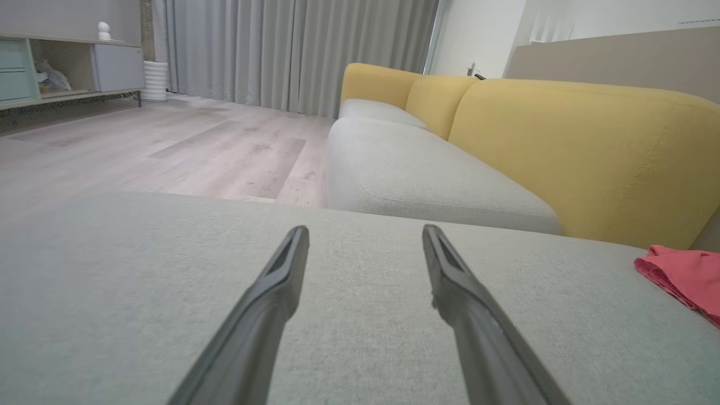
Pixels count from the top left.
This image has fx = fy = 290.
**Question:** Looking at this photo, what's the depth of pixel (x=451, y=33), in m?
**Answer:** Close to 2.705m.

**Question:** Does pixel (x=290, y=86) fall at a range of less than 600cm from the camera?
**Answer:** yes

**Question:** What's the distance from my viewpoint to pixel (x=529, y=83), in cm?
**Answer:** I'd estimate 109.9cm.

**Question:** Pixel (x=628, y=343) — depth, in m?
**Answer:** I'd say 0.248m.

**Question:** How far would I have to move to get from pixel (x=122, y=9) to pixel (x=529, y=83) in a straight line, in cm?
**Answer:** About 328.1cm apart.

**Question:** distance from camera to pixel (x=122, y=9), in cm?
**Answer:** Depth: 243.6cm.

